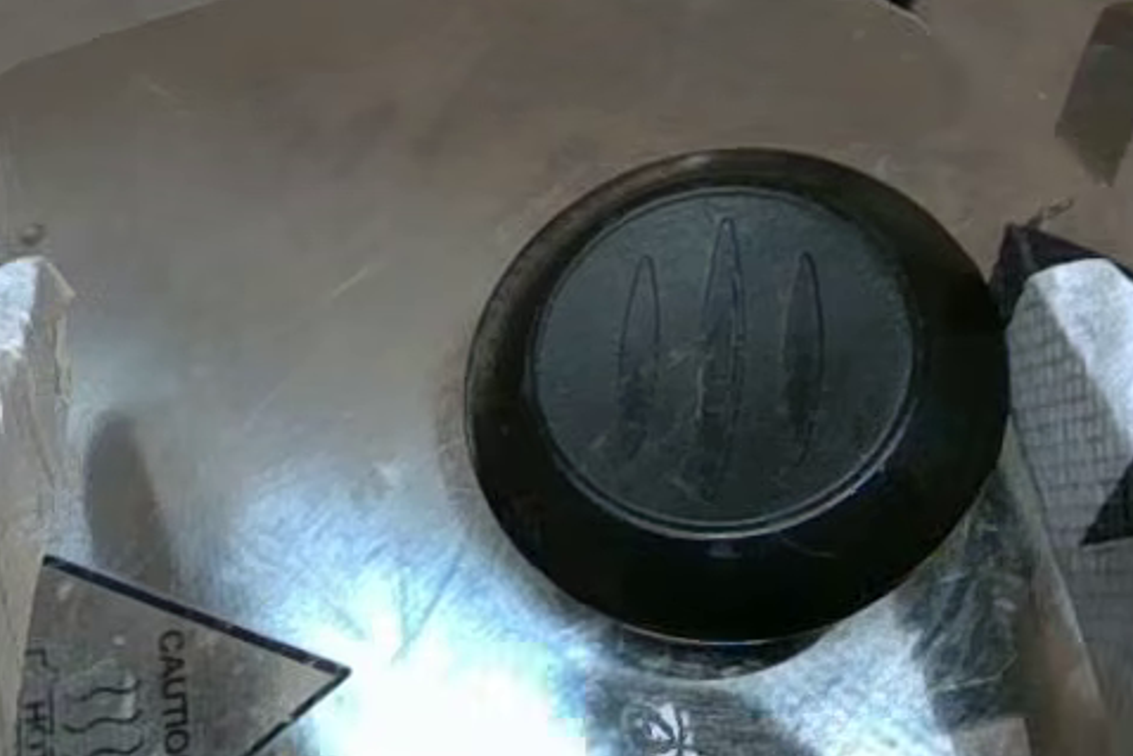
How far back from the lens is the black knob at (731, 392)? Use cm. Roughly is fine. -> 9 cm
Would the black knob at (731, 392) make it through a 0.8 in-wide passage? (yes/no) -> No
